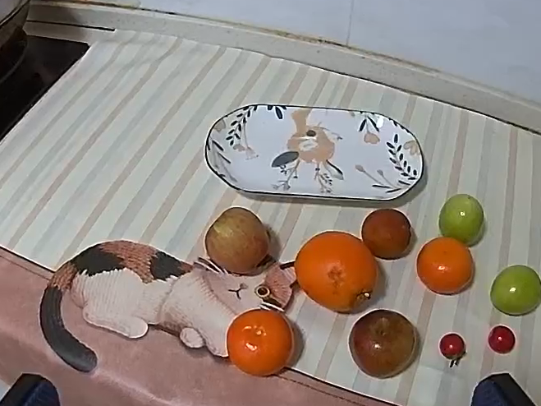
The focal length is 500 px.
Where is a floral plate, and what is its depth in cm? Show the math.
Location: (302, 152)
Opposite edges: (205, 145), (423, 159)
Span in pixels = √((423 − 205)² + (159 − 145)²) = 218 px
True span ≈ 28.3 cm
Depth = focal length × true span / span in pixels = 500 × 28.3 / 218 = 64.9 cm
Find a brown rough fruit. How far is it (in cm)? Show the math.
Location: (239, 237)
Opposite edges: (214, 222), (263, 261)
Span in pixels = √((263 − 214)² + (261 − 222)²) = 63 px
True span ≈ 6.6 cm
Depth = focal length × true span / span in pixels = 500 × 6.6 / 63 = 52.4 cm
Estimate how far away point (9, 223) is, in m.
0.597
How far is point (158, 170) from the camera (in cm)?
64.8
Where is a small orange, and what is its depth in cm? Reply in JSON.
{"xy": [444, 263], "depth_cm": 51.2}
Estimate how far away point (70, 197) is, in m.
0.621
